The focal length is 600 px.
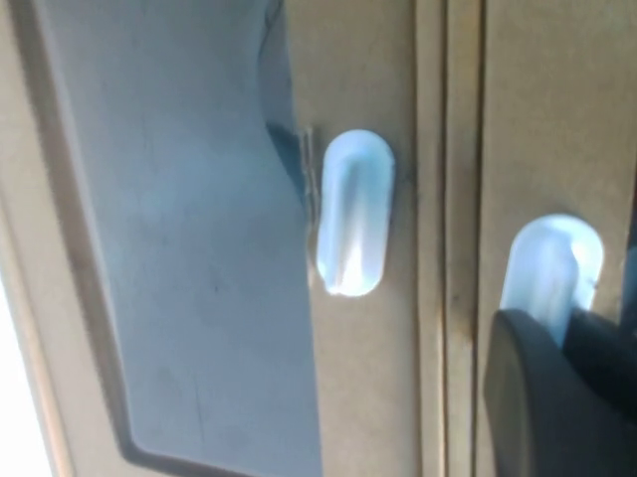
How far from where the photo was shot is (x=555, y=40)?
0.11 metres

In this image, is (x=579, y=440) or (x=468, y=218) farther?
(x=468, y=218)

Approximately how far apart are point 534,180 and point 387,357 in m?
0.05

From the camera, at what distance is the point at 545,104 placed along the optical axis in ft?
0.36

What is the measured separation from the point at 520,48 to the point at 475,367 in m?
0.07

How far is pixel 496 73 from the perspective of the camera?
112 mm

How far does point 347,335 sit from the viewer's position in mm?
140

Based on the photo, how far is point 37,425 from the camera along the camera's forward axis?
0.679 ft

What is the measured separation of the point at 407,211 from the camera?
0.13 meters

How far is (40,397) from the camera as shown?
0.673 ft

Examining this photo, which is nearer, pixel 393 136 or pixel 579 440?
pixel 579 440

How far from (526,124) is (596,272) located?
0.03 metres

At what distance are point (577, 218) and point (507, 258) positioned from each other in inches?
0.59

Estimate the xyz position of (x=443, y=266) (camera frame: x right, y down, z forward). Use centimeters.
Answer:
(2.8, 0.5, 12.7)

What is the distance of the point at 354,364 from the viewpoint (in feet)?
0.46

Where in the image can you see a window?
(179, 249)

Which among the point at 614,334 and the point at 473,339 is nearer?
the point at 614,334

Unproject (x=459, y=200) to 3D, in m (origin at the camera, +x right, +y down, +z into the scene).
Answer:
(0.030, -0.009, 0.122)
